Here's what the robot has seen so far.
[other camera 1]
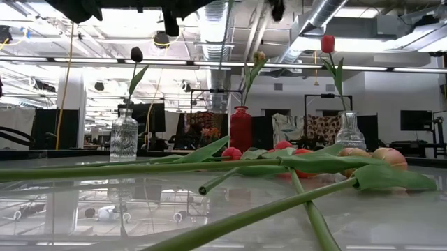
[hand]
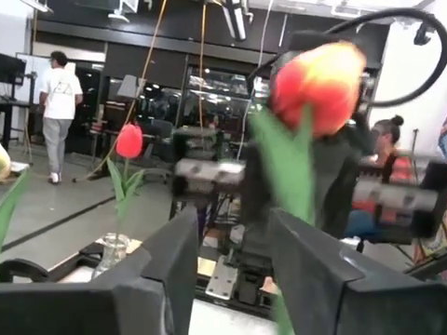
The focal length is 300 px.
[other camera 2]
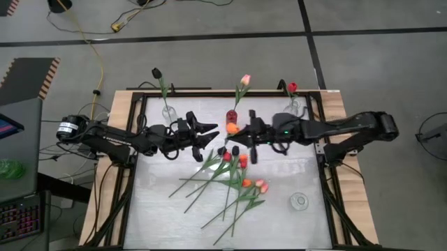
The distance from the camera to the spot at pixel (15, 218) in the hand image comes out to 267 centimeters.
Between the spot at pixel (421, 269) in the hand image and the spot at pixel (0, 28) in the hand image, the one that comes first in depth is the spot at pixel (421, 269) in the hand image.
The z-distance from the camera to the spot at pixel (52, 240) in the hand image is 242 centimeters.
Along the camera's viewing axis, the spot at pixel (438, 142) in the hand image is 309 centimeters out.
